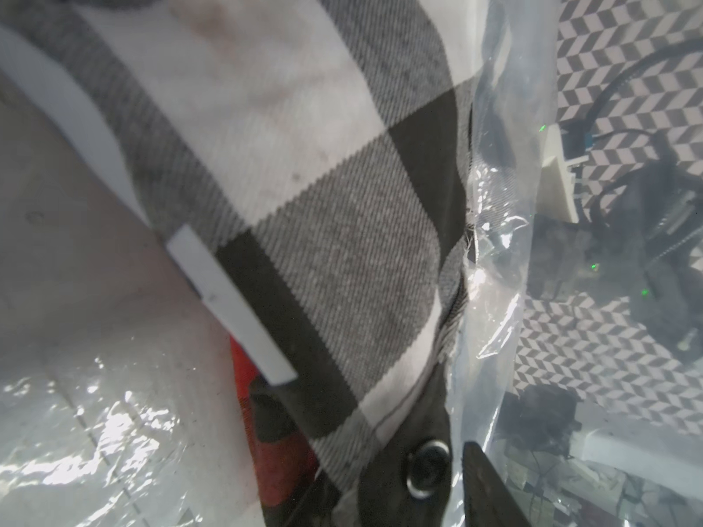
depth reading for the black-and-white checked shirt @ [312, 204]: 6.0 cm
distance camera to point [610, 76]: 45.7 cm
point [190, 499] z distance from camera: 14.6 cm
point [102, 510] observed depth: 11.9 cm
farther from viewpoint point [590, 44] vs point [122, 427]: Point [590, 44]
